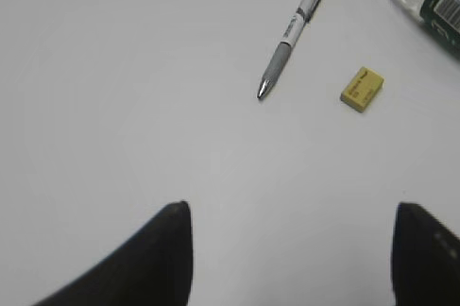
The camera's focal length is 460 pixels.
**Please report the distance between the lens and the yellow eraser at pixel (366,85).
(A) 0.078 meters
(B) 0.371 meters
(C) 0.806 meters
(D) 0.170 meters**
B

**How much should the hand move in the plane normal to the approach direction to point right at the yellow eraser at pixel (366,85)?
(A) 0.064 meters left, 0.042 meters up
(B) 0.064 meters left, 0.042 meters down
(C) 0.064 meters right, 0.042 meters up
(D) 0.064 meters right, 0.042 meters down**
D

